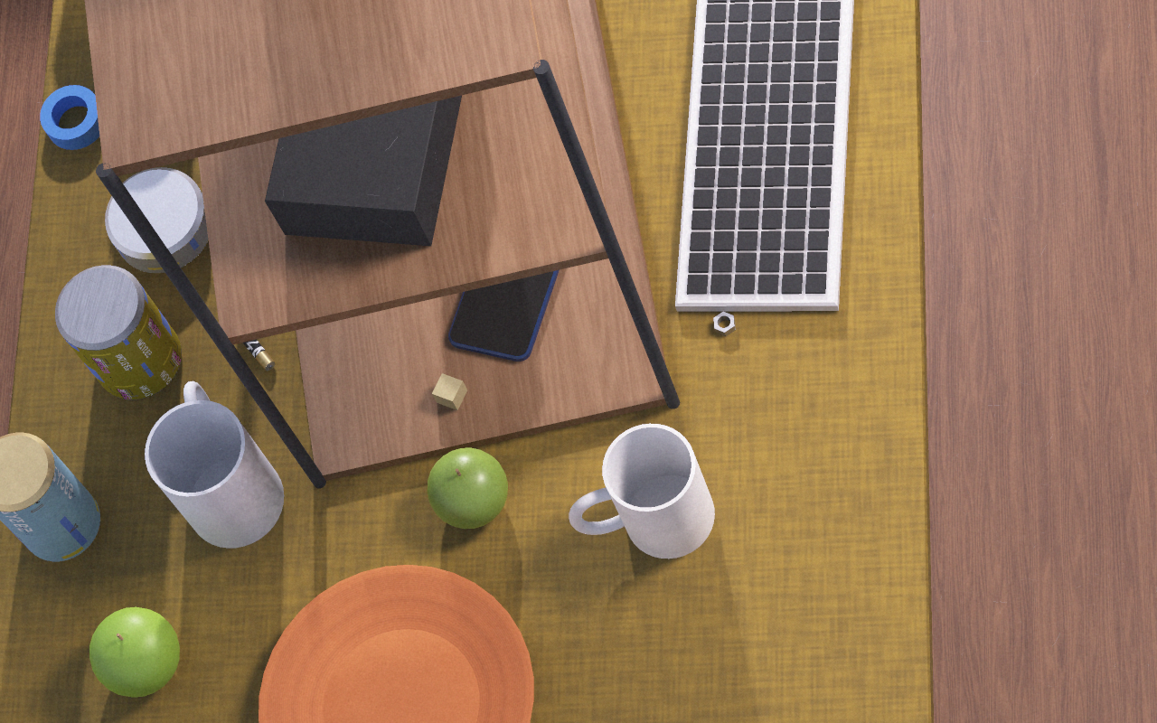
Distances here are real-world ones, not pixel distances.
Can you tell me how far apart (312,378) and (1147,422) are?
1.202 meters

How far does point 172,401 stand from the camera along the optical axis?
2614 mm

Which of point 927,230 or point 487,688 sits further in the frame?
point 927,230

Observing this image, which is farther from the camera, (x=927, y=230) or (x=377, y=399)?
(x=927, y=230)

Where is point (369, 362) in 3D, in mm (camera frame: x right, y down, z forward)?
(-169, 1, 2582)

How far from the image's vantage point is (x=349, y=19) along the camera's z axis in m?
2.073

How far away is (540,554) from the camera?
250.2 centimetres

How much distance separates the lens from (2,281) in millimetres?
3781

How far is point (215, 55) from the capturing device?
6.826ft

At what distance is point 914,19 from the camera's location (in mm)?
2632

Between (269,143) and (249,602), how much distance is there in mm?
390

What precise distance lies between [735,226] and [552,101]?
0.528 meters

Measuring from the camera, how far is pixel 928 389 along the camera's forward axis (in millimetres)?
3514

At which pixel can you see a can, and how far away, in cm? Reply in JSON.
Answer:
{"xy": [44, 500], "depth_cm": 247.4}

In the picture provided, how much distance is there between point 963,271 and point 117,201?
1.643 meters

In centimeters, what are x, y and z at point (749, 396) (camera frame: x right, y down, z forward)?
(13.5, 2.7, 252.4)

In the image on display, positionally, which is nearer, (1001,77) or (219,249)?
(219,249)

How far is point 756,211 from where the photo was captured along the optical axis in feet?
8.426
